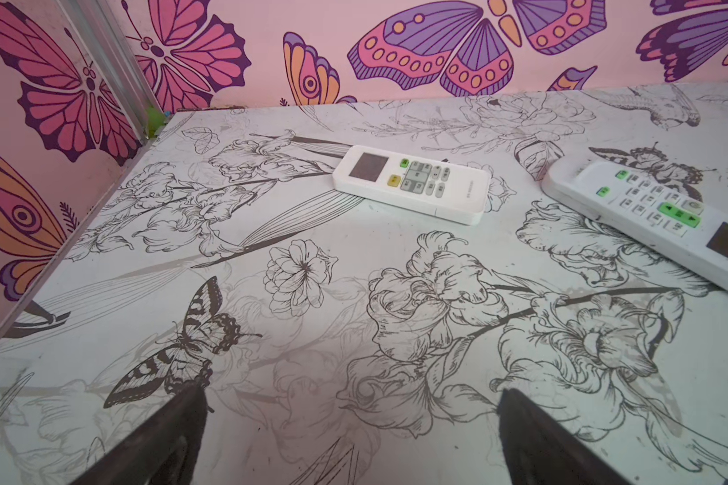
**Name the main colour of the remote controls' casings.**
white

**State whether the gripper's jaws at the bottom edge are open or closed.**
open

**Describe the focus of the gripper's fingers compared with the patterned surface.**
The gripper's fingers are dark and blurry, while the patterned surface is fairly sharp.

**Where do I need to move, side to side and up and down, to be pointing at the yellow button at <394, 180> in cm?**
right 4.2 cm and up 1.2 cm

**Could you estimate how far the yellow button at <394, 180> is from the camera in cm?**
25.7 cm

